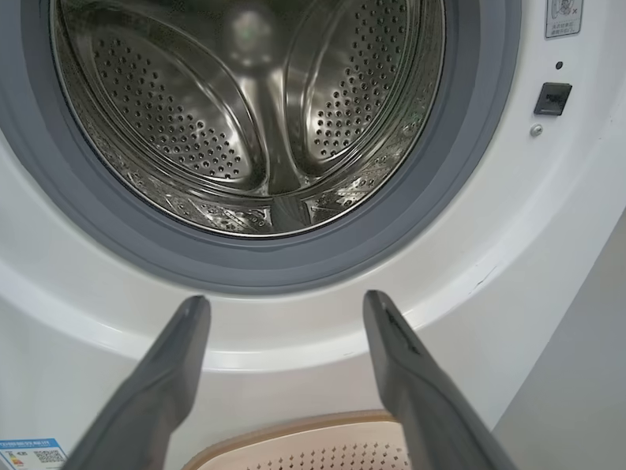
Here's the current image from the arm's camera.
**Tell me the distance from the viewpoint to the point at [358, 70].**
Estimated at 0.472 metres.

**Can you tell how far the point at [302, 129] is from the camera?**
Roughly 0.513 metres.

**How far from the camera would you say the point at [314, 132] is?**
It's roughly 0.512 metres from the lens.

